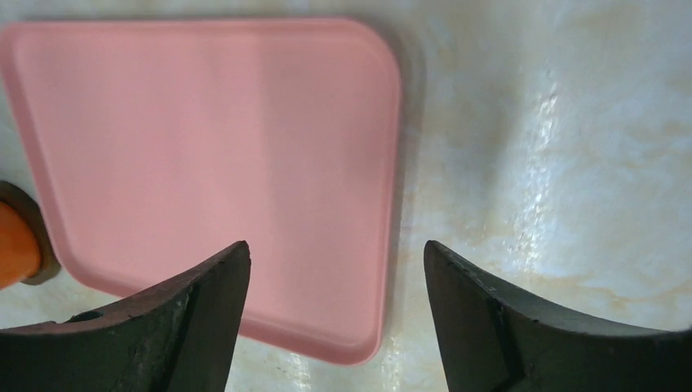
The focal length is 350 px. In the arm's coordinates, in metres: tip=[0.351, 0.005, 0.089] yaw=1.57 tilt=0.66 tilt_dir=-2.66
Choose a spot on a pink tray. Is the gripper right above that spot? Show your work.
Pink tray: at (207, 128)
Where the gripper would land: (376, 201)
Gap right in the image ≈ -0.117 m
Gap up in the image ≈ 0.038 m
Image right, in the arm's axes = (cos(yaw), sin(yaw)) = (cos(1.57), sin(1.57)) = (0.001, 1.000)
Image up, in the arm's axes = (-sin(yaw), cos(yaw)) = (-1.000, 0.001)
Move = gap right × image right + gap up × image up = -0.117 × (0.001, 1.000) + 0.038 × (-1.000, 0.001) = (-0.038, -0.117) m
New position = tip + move = (0.351, 0.005) + (-0.038, -0.117) = (0.313, -0.112) m
Length of the move = √((-0.038)² + (-0.117)²) = 0.123 m
Lined up (within 0.02 m)? 0.123 ≥ 0.02, so no
